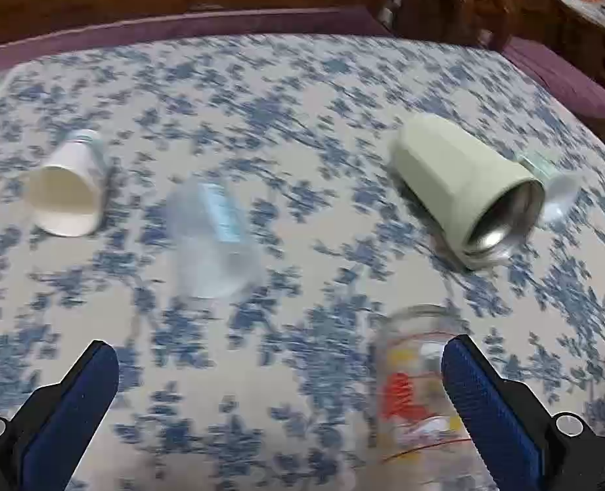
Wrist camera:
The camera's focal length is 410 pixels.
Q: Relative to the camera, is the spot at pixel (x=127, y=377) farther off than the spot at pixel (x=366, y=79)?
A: no
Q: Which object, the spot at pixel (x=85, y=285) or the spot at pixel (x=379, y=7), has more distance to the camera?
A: spot at pixel (x=379, y=7)
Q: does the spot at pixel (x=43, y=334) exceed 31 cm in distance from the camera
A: no
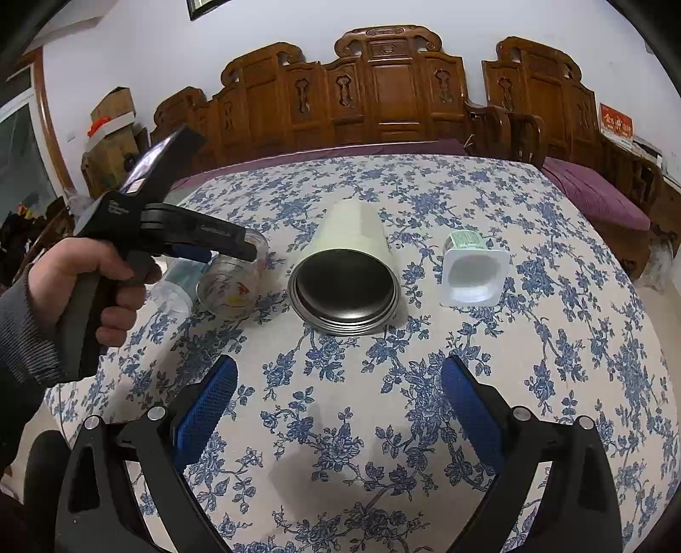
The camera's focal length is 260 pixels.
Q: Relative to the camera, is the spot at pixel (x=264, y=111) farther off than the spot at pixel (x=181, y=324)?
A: yes
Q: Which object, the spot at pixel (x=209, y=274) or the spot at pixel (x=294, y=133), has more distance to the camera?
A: spot at pixel (x=294, y=133)
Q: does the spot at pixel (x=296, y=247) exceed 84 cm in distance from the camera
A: no
